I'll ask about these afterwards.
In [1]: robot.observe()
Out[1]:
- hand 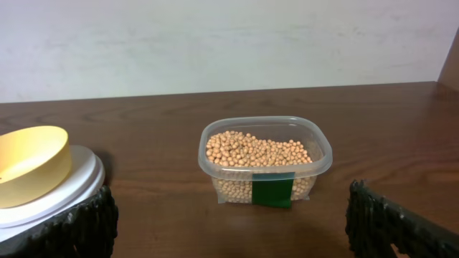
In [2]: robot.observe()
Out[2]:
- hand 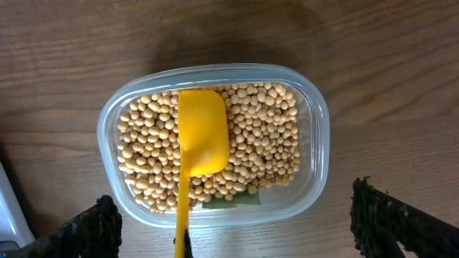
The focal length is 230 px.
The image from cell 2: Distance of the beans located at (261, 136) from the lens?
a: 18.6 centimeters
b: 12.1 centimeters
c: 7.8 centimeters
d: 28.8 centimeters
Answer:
a
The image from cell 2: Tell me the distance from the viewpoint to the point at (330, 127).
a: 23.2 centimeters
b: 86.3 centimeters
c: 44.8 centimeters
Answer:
a
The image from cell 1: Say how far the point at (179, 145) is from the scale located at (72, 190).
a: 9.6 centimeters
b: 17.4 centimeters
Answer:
b
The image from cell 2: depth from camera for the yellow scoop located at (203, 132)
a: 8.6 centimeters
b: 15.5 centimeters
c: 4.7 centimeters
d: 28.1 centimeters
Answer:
b
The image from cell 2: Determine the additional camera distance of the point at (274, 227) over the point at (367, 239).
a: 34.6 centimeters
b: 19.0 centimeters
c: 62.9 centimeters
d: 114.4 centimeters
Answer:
b
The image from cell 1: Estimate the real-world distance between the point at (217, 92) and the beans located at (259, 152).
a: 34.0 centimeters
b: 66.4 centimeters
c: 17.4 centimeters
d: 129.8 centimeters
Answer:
a
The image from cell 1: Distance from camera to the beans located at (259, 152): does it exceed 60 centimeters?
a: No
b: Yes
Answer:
a
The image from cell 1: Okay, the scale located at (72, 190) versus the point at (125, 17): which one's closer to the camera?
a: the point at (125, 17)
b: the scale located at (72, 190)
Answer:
b
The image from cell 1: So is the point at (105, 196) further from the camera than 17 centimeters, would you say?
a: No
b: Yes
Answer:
a
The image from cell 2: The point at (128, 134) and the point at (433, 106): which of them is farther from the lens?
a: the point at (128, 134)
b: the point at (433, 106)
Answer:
b
